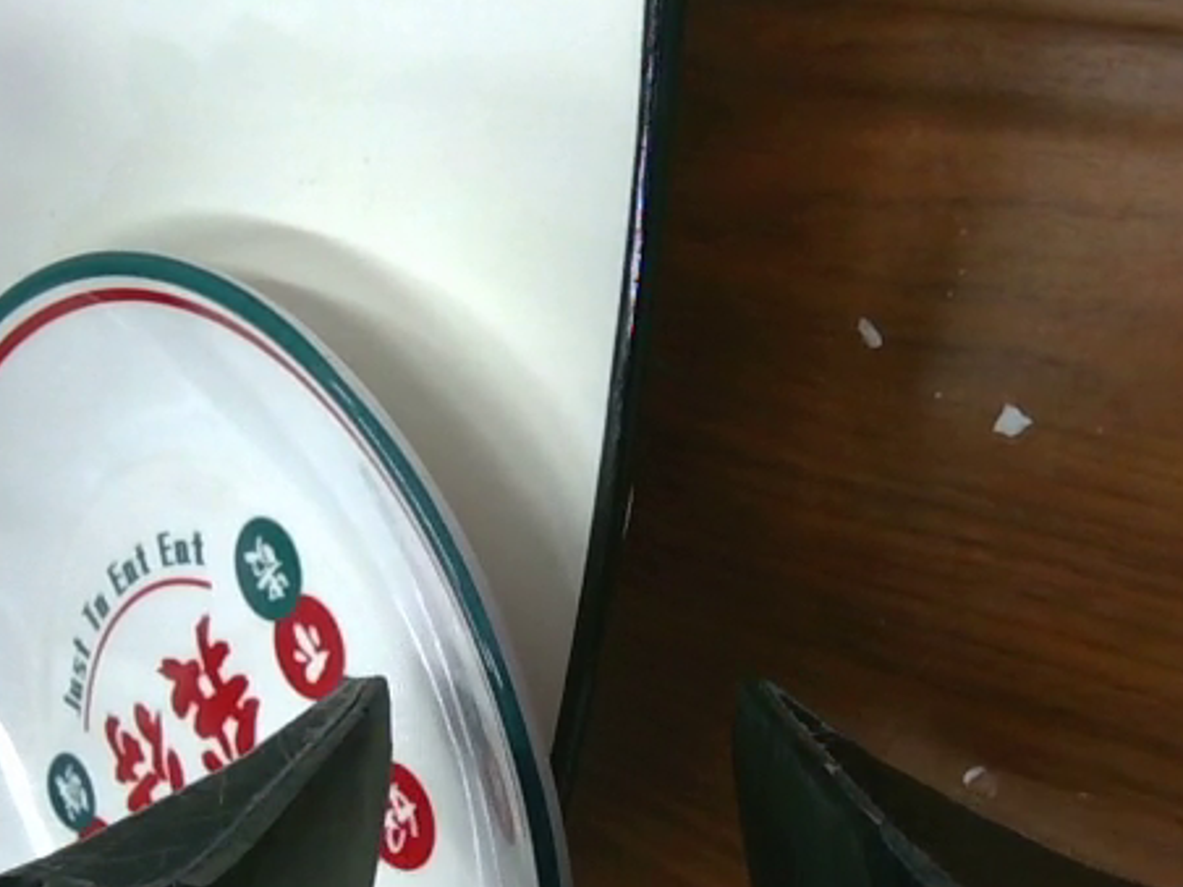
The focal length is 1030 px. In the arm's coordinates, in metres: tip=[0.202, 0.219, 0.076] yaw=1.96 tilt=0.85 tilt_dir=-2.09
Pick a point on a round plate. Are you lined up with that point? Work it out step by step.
Round plate: at (171, 527)
Where the gripper would land, going straight down: (558, 694)
Error right in the picture ≈ -0.085 m
Error up in the picture ≈ 0.015 m
Picture right, in the arm's axes = (cos(yaw), sin(yaw)) = (cos(1.96), sin(1.96)) = (-0.379, 0.925)
Picture up, in the arm's axes = (-sin(yaw), cos(yaw)) = (-0.925, -0.379)
Move = error right × picture right + error up × picture up = -0.085 × (-0.379, 0.925) + 0.015 × (-0.925, -0.379) = (0.018, -0.084) m
Target = tip + move = (0.202, 0.219) + (0.018, -0.084) = (0.220, 0.135) m
Distance to move = √(0.018² + (-0.084)²) = 0.086 m
Lined up (within 0.02 m)? 0.086 ≥ 0.02, so no
